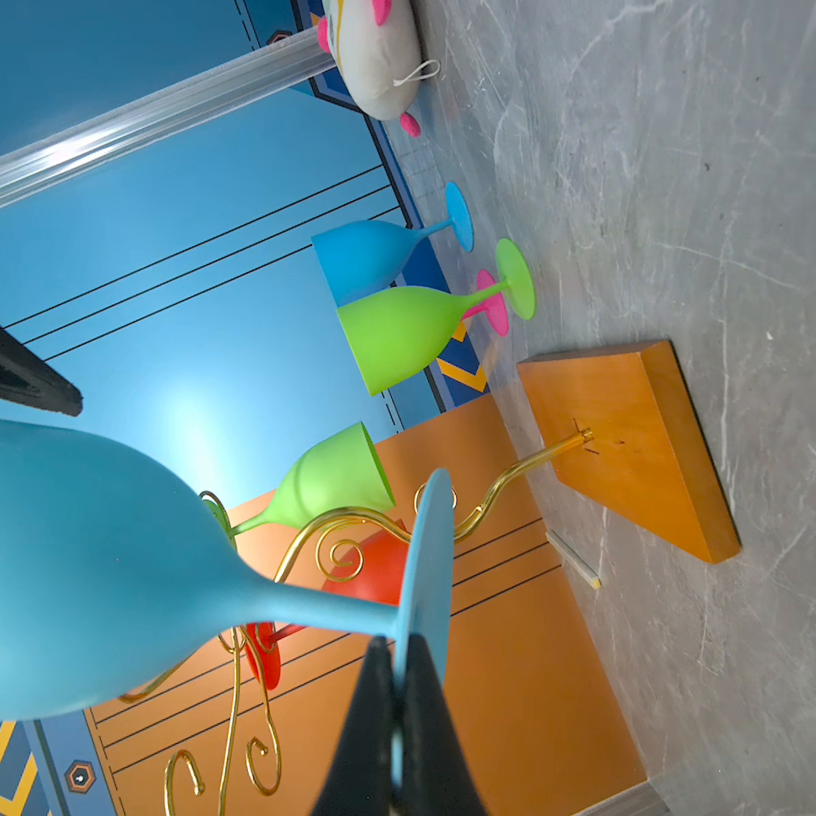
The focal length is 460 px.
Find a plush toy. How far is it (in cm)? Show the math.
Position in the image: (366, 29)
Endpoints: (344, 80), (419, 45)
Size in the image = sqrt((419 - 344)**2 + (80 - 45)**2) = 83 px
Actual size ~ 7.3 cm
Distance = focal length * actual size / size in the image = 460 * 7.3 / 83 = 40.5 cm
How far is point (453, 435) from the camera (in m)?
0.733
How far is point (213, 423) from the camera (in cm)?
73.9
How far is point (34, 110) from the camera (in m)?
0.670
